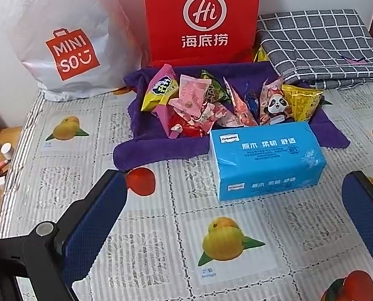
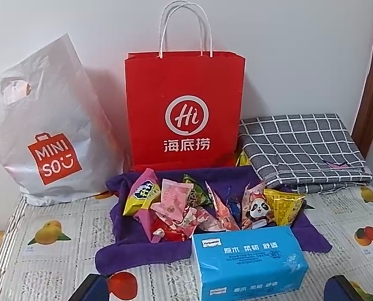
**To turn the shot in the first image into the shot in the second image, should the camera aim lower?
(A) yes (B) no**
B

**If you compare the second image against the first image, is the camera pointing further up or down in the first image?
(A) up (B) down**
B

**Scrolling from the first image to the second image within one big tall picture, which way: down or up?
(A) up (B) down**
A

